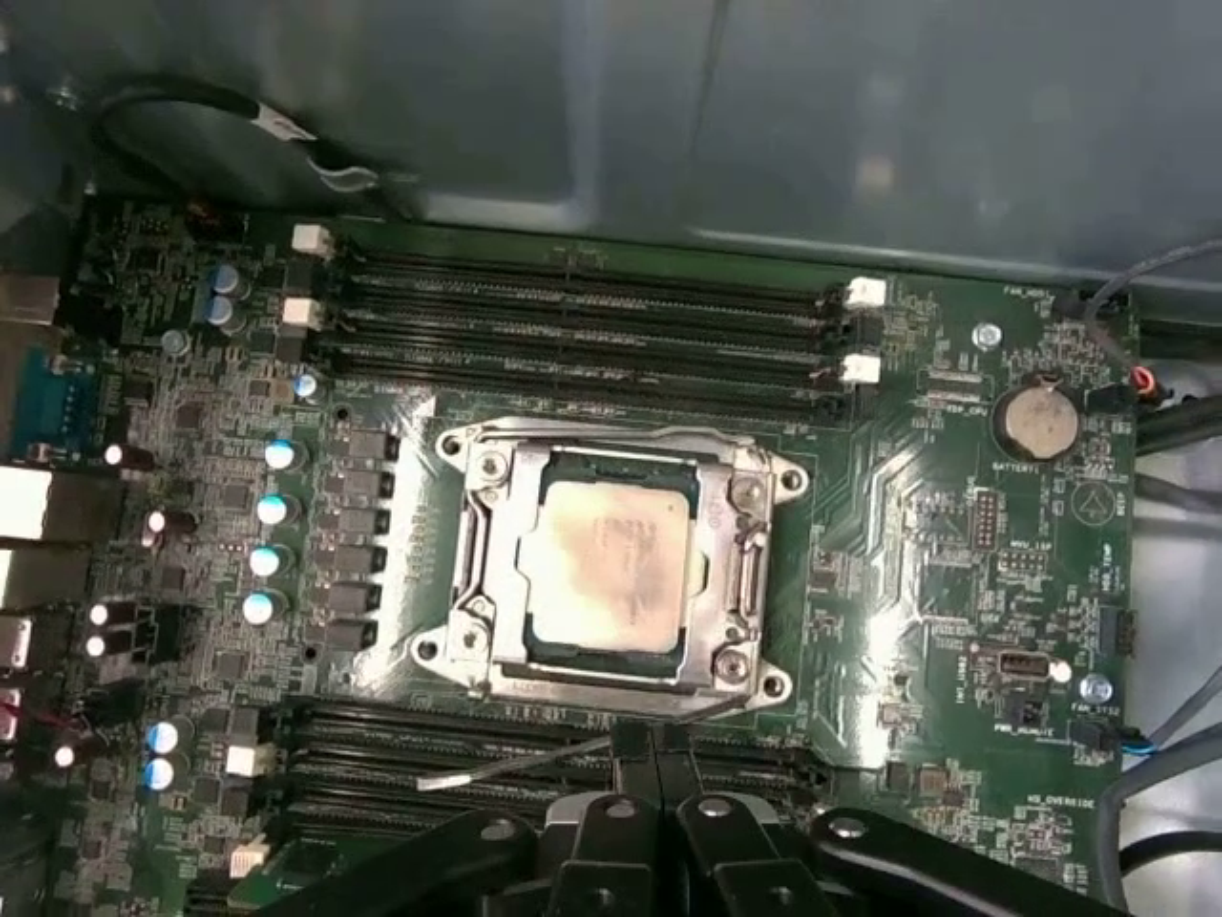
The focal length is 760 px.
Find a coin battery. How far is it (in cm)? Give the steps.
Pixel: (1039, 417)
Edge pixels: (999, 442), (1076, 403)
Size in the image = √((1076 - 999)² + (442 - 403)²) = 86 px
Real size ≈ 2.4 cm
Distance = focal length × real size / size in the image = 760 × 2.4 / 86 = 21.2 cm
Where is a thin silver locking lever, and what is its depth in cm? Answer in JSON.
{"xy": [447, 780], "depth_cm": 19.6}
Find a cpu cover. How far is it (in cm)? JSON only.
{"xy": [736, 574], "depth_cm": 20.1}
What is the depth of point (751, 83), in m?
0.140
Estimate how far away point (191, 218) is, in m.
0.216
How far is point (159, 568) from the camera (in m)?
0.207
